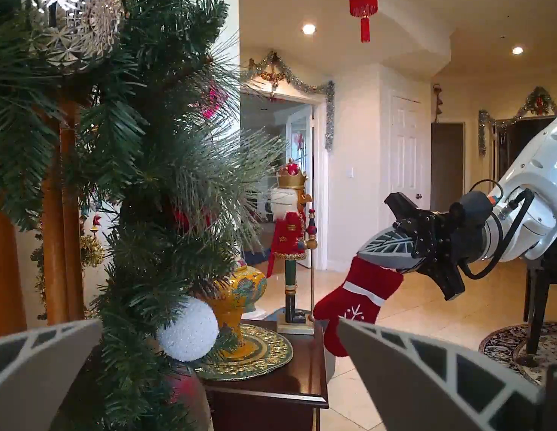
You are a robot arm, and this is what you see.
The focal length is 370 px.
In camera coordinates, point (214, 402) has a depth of 55.9 centimeters.
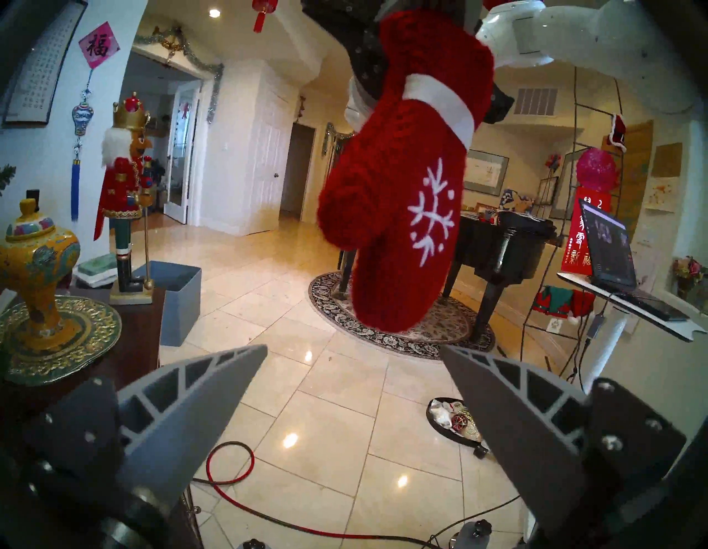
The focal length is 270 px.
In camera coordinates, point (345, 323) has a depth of 199.7 centimeters.
